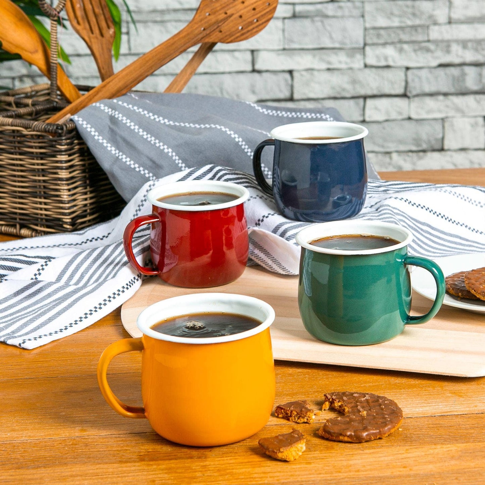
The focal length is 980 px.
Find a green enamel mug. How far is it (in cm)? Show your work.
Pixel: (360, 284)
Edges: (299, 278), (443, 293)
Size in pixels = sqrt((443 - 299)^2 + (293 - 278)^2) = 145 px
Real size: about 11.4 cm
Distance = focal length * real size / size in pixels = 980 * 11.4 / 145 = 77.0 cm
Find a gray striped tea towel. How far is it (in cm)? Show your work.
Pixel: (181, 134)
Edges: (84, 138), (341, 119)
Size in pixels = sqrt((341 - 84)^2 + (138 - 119)^2) = 258 px
Real size: about 28.6 cm
Distance = focal length * real size / size in pixels = 980 * 28.6 / 258 = 108.6 cm
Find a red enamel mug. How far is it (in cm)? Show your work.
Pixel: (194, 235)
Edges: (124, 245), (246, 229)
Size in pixels = sqrt((246 - 124)^2 + (245 - 229)^2) = 123 px
Real size: about 11.3 cm
Distance = focal length * real size / size in pixels = 980 * 11.3 / 123 = 90.0 cm
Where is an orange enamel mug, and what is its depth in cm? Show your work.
Pixel: (200, 373)
Edges: (99, 383), (273, 366)
Size in pixels = sqrt((273 - 99)^2 + (383 - 366)^2) = 175 px
Real size: about 12.0 cm
Distance = focal length * real size / size in pixels = 980 * 12.0 / 175 = 67.2 cm
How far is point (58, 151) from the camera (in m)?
1.037
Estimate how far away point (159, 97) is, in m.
1.162
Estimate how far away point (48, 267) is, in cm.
93.3
